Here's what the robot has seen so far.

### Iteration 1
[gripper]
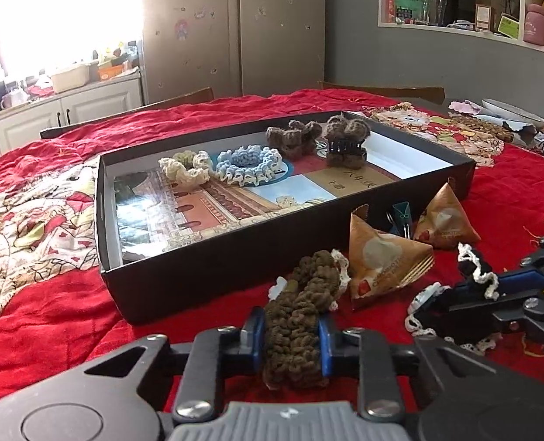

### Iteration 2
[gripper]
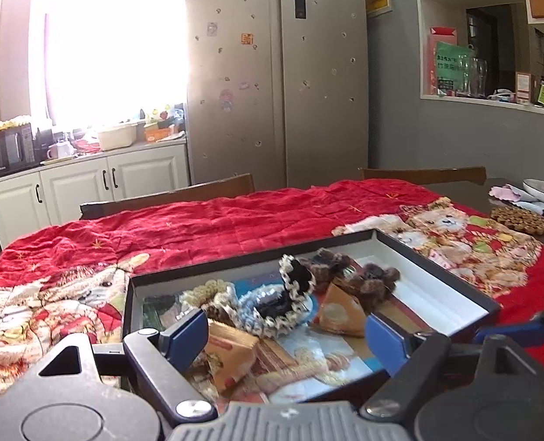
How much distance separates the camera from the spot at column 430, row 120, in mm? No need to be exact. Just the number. 1254
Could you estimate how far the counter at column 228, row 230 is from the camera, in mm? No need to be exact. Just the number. 535
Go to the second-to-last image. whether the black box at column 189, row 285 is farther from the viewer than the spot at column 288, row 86 No.
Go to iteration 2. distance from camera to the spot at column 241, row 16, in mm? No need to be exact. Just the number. 1257
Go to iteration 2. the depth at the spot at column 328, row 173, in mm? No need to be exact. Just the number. 1616
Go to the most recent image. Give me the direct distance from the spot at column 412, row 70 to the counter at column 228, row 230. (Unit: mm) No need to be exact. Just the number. 1271
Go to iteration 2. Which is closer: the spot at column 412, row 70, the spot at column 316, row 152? spot at column 412, row 70
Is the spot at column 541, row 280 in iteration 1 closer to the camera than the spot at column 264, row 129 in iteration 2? Yes.
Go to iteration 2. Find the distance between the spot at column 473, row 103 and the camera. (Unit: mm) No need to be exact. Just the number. 1010
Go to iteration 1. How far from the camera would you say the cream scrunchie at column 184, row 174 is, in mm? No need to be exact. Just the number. 284
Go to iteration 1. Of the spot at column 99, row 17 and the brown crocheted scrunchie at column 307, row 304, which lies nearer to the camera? brown crocheted scrunchie at column 307, row 304
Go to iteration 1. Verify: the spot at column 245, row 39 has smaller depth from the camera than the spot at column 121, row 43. Yes.
